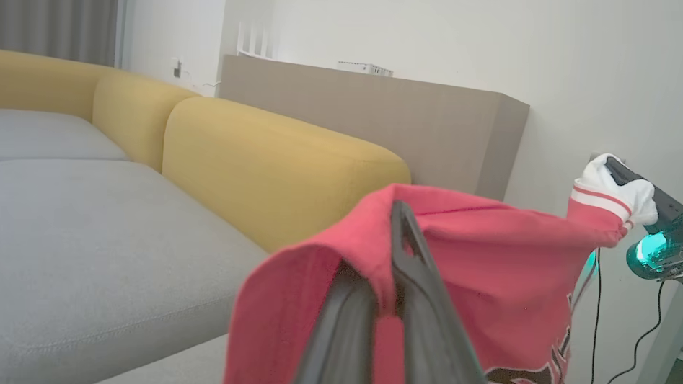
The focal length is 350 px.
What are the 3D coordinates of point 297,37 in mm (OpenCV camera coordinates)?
(-232, -825, 1895)

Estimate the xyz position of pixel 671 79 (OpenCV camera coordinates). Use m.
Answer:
(0.867, -0.297, 0.806)

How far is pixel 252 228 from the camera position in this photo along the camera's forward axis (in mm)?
1130

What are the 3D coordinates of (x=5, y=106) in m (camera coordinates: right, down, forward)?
(-2.003, -0.514, 2.236)

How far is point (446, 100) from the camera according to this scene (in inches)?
39.47

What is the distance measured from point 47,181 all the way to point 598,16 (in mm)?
1720

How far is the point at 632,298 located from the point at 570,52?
726mm

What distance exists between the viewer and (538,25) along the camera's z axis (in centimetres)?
104.3

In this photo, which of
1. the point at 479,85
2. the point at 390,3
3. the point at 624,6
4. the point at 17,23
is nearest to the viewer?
the point at 624,6

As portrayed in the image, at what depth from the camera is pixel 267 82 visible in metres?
1.625

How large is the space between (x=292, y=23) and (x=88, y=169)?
119.7 cm

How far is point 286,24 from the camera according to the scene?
1952 mm

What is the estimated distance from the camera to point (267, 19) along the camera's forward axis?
2026 mm

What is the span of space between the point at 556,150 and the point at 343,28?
1116mm

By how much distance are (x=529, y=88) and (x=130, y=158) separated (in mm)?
1751

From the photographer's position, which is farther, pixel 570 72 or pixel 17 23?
pixel 17 23

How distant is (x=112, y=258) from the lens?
2.622 feet

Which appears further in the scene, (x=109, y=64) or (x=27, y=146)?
(x=109, y=64)

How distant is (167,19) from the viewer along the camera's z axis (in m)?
2.376

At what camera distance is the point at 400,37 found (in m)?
1.427

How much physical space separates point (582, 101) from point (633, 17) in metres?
0.256

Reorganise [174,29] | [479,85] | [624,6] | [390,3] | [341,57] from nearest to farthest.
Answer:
[624,6] → [479,85] → [390,3] → [341,57] → [174,29]
